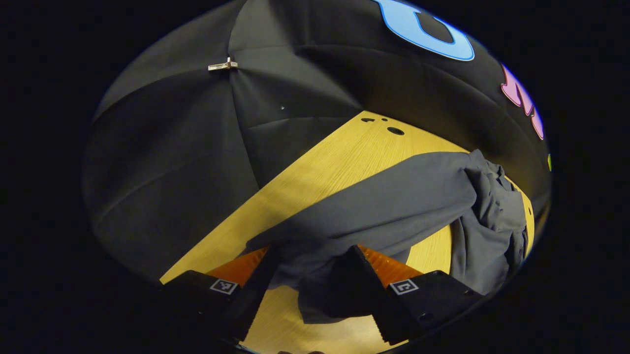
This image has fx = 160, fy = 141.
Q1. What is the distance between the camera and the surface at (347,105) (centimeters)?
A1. 50.6

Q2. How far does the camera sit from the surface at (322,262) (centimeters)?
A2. 14.0

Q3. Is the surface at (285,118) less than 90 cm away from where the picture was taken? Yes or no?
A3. Yes

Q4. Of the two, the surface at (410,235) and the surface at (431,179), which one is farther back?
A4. surface at (431,179)

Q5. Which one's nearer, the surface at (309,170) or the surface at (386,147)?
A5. surface at (309,170)

